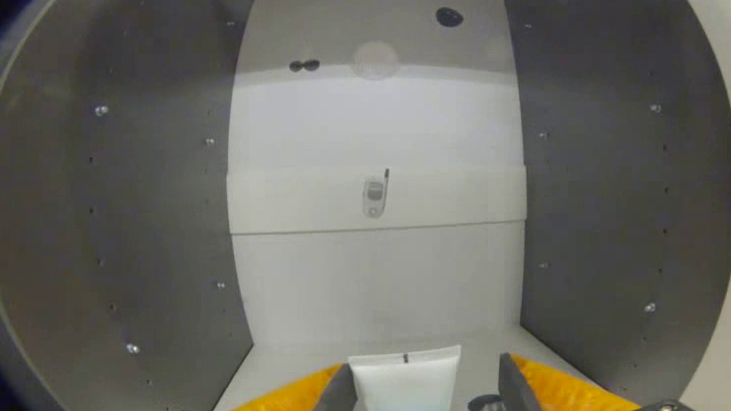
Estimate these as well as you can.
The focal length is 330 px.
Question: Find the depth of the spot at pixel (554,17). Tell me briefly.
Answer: In this image, the depth of the spot at pixel (554,17) is roughly 253 mm.

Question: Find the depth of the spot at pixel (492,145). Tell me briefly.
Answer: In this image, the depth of the spot at pixel (492,145) is roughly 382 mm.

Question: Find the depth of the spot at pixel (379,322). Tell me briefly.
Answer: In this image, the depth of the spot at pixel (379,322) is roughly 391 mm.

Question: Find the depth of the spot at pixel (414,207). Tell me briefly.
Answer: In this image, the depth of the spot at pixel (414,207) is roughly 383 mm.

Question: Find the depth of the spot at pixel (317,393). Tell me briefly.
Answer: In this image, the depth of the spot at pixel (317,393) is roughly 112 mm.

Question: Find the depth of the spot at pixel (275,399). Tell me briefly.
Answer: In this image, the depth of the spot at pixel (275,399) is roughly 104 mm.

